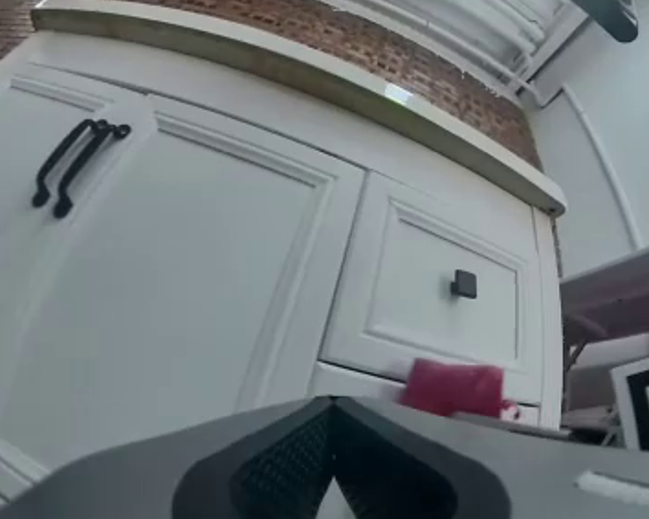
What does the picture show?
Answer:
A gripper in front of white cabinets with dark handles, with a reddish-pink cloth-like item near its fingers and a brick wall behind.
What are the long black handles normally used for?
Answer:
Pulling the doors open
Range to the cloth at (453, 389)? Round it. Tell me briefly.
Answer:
In this image, the depth of the cloth at (453, 389) is roughly 18 cm.
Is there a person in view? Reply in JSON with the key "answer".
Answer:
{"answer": "no"}
